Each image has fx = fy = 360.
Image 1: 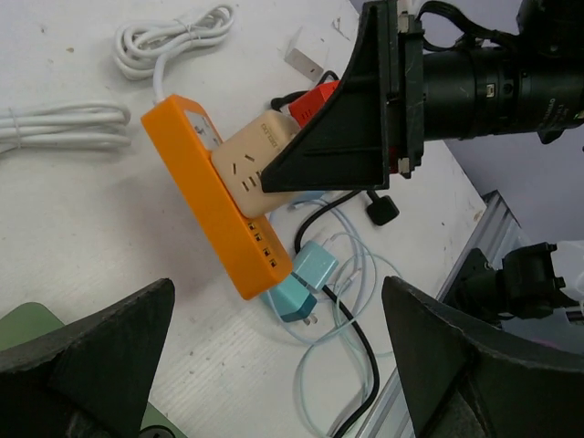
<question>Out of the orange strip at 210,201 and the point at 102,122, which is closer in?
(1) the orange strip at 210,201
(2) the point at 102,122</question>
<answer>1</answer>
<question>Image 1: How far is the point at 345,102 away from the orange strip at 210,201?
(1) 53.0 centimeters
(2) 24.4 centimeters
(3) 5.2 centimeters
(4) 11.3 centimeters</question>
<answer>4</answer>
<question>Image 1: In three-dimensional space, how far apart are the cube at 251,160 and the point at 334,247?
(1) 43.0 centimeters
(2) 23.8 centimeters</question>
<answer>2</answer>
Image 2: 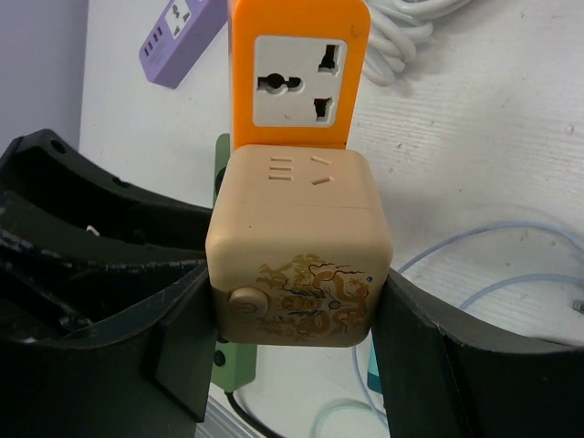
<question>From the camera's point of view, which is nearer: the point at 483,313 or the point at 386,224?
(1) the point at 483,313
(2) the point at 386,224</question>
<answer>2</answer>
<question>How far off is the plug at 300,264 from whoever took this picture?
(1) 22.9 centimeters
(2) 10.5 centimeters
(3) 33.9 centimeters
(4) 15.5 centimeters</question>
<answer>2</answer>
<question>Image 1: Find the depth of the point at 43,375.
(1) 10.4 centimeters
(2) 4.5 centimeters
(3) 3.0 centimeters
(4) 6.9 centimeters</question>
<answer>4</answer>
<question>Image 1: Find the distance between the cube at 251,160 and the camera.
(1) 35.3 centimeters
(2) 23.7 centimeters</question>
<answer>2</answer>
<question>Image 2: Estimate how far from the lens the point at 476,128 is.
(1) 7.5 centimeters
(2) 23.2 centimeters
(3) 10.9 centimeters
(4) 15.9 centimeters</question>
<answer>2</answer>
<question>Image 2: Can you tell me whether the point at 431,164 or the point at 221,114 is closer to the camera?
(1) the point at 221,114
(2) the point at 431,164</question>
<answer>2</answer>
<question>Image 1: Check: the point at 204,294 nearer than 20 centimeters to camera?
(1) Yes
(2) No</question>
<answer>2</answer>
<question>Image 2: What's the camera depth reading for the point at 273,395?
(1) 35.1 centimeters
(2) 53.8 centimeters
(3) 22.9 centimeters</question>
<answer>1</answer>
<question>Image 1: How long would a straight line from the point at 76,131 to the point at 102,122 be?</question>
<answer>2.3 centimeters</answer>
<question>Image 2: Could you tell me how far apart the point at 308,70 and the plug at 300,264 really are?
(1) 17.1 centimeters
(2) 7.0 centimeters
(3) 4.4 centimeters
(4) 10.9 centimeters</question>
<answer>2</answer>
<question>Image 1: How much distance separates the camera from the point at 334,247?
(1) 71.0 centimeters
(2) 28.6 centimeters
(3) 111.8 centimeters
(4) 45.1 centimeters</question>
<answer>4</answer>
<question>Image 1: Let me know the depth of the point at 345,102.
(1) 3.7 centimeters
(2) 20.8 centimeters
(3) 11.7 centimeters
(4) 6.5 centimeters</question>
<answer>2</answer>
